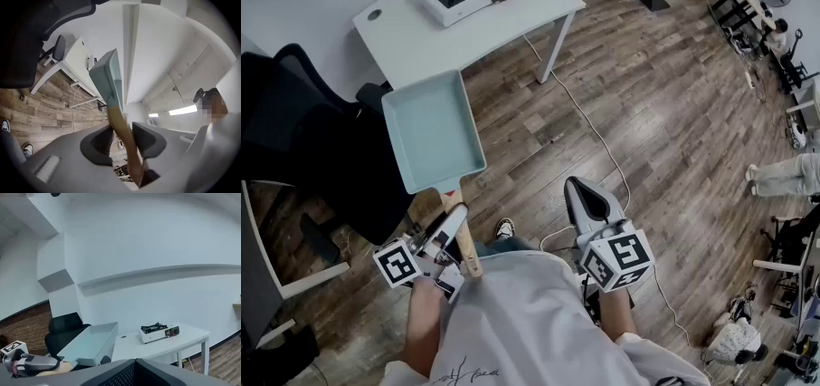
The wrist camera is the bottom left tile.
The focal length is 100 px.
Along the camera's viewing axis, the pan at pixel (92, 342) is 0.325 meters out.
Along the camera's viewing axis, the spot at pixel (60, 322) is 0.897 meters out.
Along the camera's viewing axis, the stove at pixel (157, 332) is 0.678 meters out.
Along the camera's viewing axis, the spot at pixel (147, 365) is 0.069 meters out.
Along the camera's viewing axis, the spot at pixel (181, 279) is 1.286 meters out.
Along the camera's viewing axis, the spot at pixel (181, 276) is 1.294 meters out.
